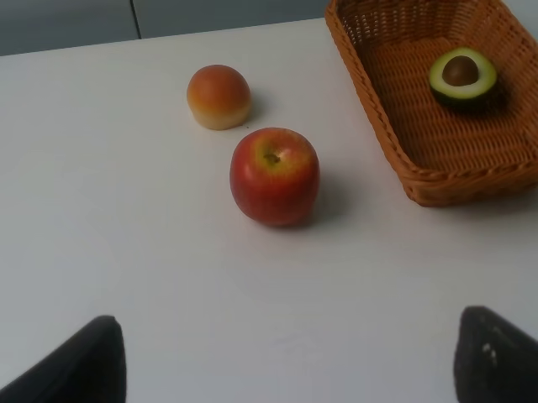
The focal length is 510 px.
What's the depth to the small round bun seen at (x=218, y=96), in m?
0.52 m.
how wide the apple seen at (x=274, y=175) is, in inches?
3 in.
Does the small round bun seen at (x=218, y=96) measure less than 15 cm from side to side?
Yes.
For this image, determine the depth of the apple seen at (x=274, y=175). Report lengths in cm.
42 cm.
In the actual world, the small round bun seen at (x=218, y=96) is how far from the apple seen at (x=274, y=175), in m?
0.14 m.
